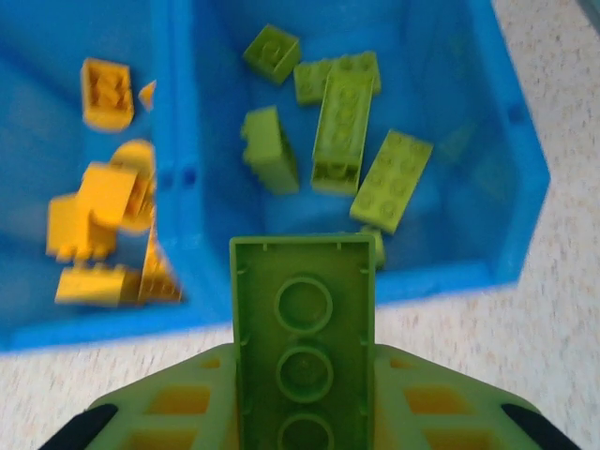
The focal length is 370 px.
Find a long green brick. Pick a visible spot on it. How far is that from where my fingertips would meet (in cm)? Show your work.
Where the fingertips would meet: at (306, 365), depth ≈ 9.3 cm
Long green brick: at (338, 150), depth ≈ 24.0 cm
Forward = object depth - fingertip depth = 24.0 - 9.3 = 14.7 cm
Right of the fingertips ≈ 2.3 cm
Down from the fingertips ≈ -8.6 cm
Straight-line distance = √(forward² + right² + down²) = √(14.7² + 2.3² + (-8.6)²) = 17.2 cm
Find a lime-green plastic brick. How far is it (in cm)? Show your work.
Location: (303, 290)
Edges: (235, 342), (373, 341)
Size in pixels = √((373 - 235)² + (342 - 341)²) = 138 px
True size ≈ 3.0 cm
Depth = focal length · true size / size in pixels = 370 · 3.0 / 138 = 8.0 cm
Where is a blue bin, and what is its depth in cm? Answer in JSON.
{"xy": [451, 93], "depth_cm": 20.9}
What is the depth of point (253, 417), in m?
0.083
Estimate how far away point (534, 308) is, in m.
0.232
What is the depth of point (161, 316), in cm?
21.0
